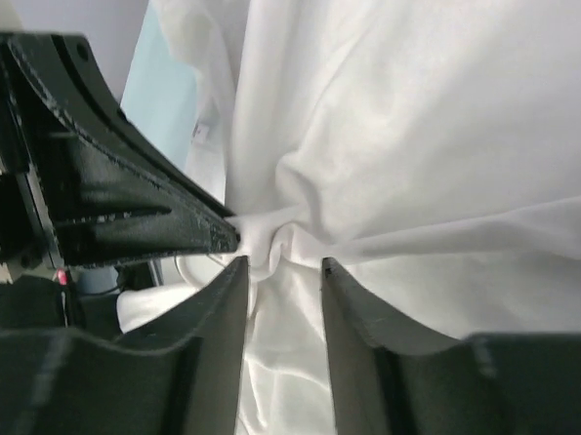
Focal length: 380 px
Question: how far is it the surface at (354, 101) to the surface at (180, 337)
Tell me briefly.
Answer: Estimated: 13 cm.

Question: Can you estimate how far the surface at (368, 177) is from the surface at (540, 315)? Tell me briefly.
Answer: About 8 cm.

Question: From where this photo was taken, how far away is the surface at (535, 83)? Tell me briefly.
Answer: Looks like 11 cm.

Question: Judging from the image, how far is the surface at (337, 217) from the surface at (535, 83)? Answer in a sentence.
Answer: That's roughly 9 cm.

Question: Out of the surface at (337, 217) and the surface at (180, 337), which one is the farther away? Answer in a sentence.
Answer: The surface at (337, 217) is deeper.

